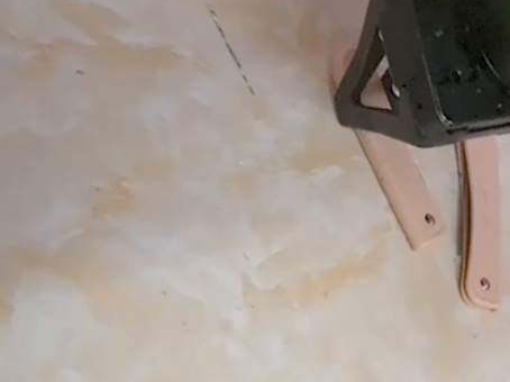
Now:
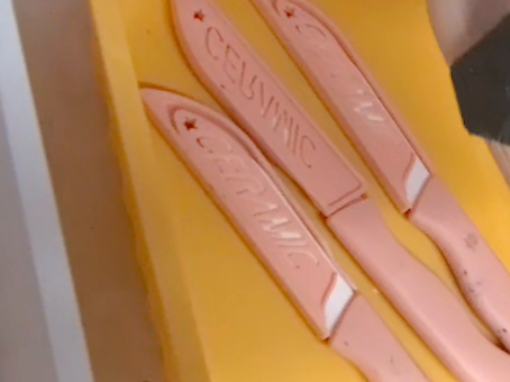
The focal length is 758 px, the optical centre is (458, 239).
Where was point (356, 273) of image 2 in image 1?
out of view
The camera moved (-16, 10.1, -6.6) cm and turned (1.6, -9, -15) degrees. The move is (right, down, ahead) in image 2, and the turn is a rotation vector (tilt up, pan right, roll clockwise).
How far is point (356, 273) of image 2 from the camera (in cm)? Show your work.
In image 1: out of view, so can't triangulate
Estimated depth ≈ 25.7 cm
